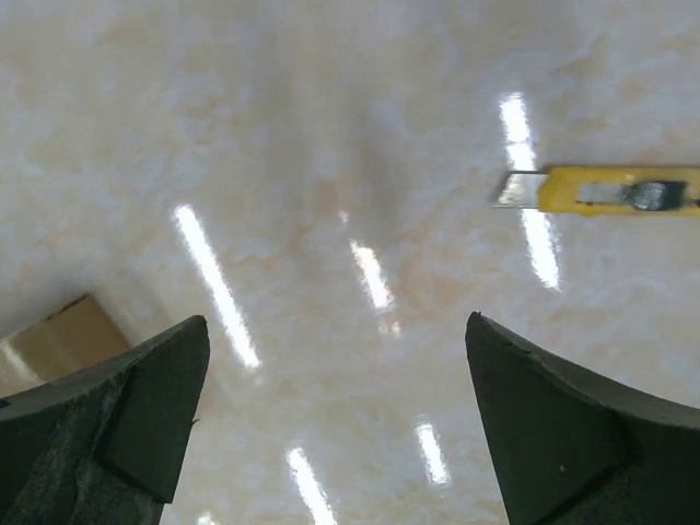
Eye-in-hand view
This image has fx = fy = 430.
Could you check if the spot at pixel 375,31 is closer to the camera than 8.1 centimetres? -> No
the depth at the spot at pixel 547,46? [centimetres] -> About 19.8 centimetres
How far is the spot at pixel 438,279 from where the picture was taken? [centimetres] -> About 24.0 centimetres
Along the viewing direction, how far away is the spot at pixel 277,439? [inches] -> About 11.3 inches
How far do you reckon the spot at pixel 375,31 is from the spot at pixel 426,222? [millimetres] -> About 97 millimetres
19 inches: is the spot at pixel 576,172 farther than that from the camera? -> No
